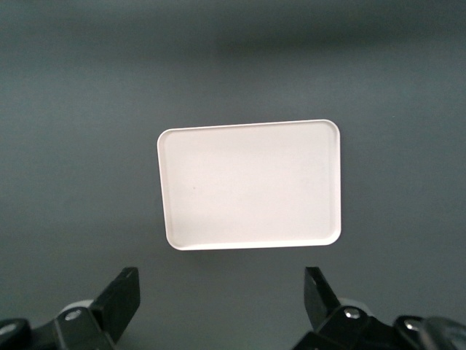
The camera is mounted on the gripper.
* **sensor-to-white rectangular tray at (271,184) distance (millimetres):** 602
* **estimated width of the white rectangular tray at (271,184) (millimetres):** 268
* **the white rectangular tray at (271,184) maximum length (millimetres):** 383
